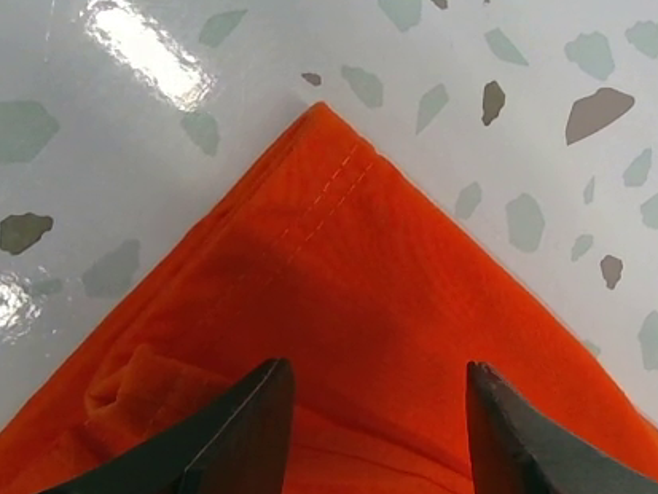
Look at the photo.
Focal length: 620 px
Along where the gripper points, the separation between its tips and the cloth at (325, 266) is 1.1 in.
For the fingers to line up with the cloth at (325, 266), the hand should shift 0.6 in left.
